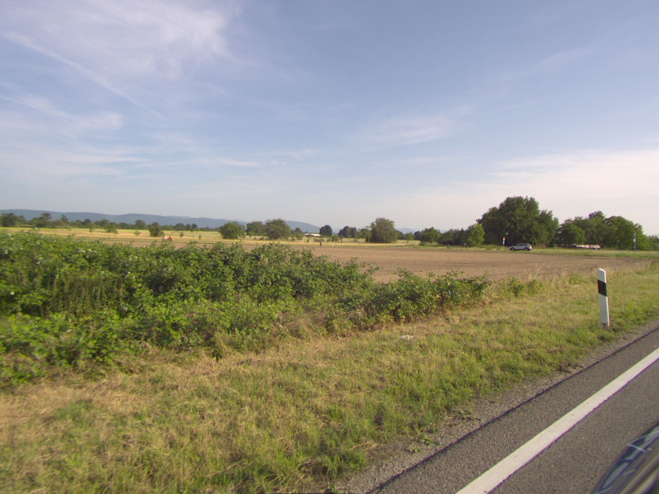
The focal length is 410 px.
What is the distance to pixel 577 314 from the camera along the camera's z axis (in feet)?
29.2

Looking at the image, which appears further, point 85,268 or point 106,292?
point 85,268

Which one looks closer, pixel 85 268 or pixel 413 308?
pixel 413 308

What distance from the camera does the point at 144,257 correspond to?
499 inches

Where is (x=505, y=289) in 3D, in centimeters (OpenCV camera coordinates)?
(583, 135, 1389)

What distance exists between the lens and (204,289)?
1164cm

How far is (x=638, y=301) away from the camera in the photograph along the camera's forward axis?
35.0ft

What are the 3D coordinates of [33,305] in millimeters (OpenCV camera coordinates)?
(-8217, 1564, 11027)

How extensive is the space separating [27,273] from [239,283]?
6.75 meters

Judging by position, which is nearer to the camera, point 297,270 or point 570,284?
point 297,270

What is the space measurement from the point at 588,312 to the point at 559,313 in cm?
100

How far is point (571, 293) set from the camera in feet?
45.0

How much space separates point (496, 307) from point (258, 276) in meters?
6.55

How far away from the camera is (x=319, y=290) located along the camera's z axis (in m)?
12.4

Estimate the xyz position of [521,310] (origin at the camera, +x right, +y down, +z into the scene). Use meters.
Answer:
(4.36, 1.39, 9.53)

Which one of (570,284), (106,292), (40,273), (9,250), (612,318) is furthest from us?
(570,284)

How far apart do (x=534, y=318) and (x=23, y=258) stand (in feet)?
49.7

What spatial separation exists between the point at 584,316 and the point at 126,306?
10.4 meters

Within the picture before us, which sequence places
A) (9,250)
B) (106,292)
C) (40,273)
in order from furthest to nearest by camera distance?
1. (9,250)
2. (40,273)
3. (106,292)

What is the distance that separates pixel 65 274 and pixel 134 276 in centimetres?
226

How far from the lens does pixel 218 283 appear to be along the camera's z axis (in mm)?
11439

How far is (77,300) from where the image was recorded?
32.5ft

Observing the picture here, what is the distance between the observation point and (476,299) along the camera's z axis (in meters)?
12.2
